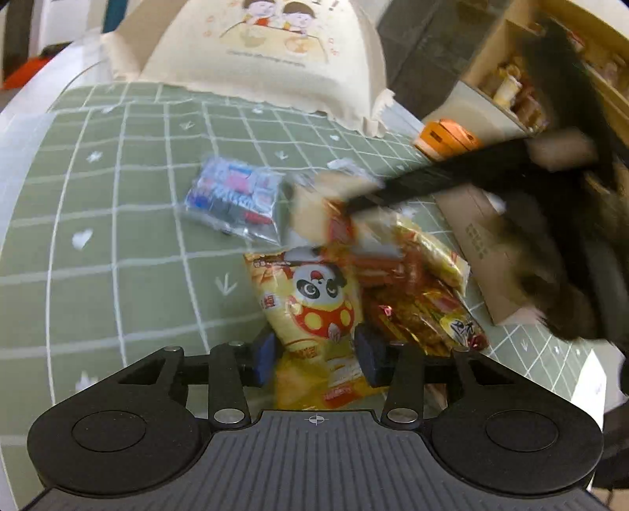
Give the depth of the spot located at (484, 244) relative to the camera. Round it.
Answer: About 29 centimeters
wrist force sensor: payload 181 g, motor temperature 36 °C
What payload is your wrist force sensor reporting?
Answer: 181 g
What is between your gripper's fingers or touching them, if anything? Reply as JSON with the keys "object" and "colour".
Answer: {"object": "snack packet", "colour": "yellow"}
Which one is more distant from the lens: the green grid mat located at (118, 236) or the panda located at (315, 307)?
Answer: The green grid mat
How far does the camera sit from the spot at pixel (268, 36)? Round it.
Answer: About 33 centimeters
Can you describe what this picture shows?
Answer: A black gripper reaches toward a pile of colourful snack packets on a table with a green checked cloth, with a cream fabric item behind and another dark robot arm at the right.
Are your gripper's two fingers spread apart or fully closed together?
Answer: Spread apart
